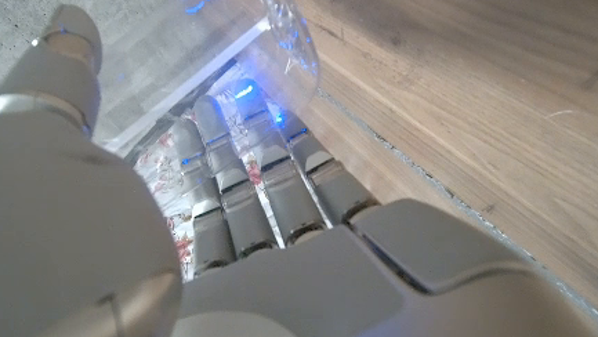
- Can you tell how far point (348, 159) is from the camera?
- 52.9 cm
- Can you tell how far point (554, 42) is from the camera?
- 12.9 cm
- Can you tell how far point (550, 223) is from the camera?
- 21.3 cm
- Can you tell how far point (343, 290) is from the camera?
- 6.4 cm
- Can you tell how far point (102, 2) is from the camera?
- 64.1 cm
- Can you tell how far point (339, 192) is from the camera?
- 11.1 cm
